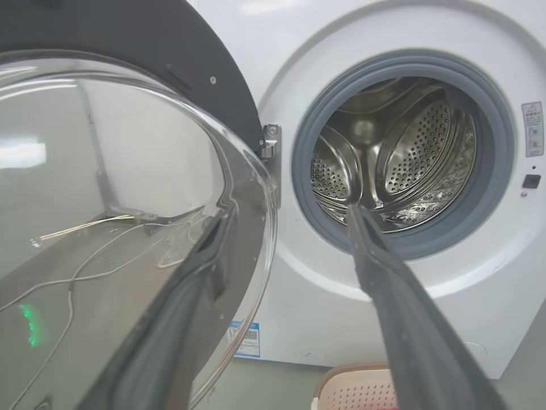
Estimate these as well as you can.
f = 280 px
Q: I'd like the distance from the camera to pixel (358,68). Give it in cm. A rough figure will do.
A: around 38 centimeters
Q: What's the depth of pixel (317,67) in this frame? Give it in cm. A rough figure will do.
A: around 39 centimeters
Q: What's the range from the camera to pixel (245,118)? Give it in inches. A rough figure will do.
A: around 14 inches
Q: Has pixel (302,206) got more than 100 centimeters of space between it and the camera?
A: no
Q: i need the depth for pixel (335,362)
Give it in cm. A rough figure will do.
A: around 61 centimeters
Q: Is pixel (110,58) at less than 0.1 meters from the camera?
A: no
